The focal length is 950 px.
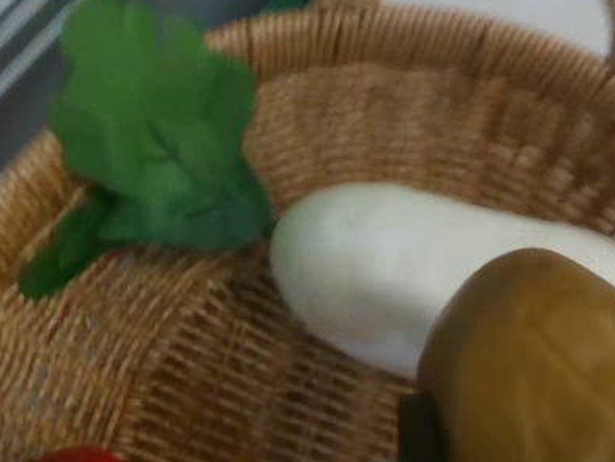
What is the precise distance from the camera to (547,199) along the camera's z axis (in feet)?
1.10

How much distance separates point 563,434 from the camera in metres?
0.15

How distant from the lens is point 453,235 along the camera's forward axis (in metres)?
0.28

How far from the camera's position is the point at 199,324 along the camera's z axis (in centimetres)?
32.5

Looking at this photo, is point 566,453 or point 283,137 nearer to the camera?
point 566,453

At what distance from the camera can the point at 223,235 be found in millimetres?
313

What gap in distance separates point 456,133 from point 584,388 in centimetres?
19.5

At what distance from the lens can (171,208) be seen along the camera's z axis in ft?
1.00

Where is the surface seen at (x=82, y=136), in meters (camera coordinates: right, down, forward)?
(-0.066, -0.028, 0.292)

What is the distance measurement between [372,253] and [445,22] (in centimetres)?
8.8

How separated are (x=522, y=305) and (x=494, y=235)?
0.12 meters

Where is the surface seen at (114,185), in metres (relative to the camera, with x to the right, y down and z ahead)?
(-0.058, -0.014, 0.295)

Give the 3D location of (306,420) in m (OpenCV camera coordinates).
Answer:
(0.000, 0.064, 0.318)

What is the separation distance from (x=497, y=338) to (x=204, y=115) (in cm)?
16.4

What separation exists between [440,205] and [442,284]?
0.094 ft

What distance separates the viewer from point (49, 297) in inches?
11.80

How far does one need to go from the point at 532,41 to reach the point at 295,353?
131 millimetres

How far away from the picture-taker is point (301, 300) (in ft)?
0.97

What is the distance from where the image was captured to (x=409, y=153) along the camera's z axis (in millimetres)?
341

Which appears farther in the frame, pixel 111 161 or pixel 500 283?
pixel 111 161
